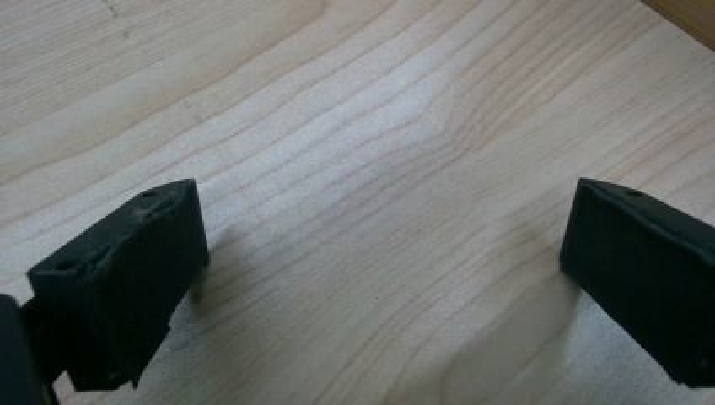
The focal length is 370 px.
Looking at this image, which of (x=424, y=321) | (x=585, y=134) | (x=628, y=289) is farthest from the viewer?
(x=585, y=134)

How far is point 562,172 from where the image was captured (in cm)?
10.5

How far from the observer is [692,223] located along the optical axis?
61 mm

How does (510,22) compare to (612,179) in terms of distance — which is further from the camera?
(510,22)

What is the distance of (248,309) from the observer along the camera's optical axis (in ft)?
0.29

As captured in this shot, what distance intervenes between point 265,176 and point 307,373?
53 millimetres

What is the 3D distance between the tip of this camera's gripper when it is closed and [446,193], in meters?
0.02

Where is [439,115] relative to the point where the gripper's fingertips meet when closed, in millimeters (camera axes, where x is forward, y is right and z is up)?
(1, 15, 29)

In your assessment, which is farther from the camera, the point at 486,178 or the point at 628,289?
the point at 486,178

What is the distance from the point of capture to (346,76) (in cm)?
11.8

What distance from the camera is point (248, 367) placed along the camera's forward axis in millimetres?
85

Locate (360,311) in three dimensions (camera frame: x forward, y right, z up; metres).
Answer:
(0.090, 0.001, -0.027)

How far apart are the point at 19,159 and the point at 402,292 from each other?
115 millimetres

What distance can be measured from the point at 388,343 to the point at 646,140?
3.86 inches

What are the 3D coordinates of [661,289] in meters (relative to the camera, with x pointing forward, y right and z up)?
(0.062, 0.052, -0.015)

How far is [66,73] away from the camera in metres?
0.12

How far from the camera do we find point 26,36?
123 millimetres

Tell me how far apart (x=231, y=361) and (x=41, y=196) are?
2.82 inches

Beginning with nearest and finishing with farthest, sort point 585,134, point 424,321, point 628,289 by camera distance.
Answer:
point 628,289 < point 424,321 < point 585,134

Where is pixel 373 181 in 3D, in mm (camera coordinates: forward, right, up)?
(104, 4, 6)

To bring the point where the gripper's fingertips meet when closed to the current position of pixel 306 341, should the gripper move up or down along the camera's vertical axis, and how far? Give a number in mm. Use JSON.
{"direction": "down", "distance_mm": 31}

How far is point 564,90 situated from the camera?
11.7cm

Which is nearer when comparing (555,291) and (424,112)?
(555,291)

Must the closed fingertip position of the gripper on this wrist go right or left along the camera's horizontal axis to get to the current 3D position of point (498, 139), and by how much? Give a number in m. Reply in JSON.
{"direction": "right", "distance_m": 0.032}

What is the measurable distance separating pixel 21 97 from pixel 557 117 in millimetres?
167

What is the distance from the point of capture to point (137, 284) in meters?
0.06

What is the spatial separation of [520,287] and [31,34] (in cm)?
17.3
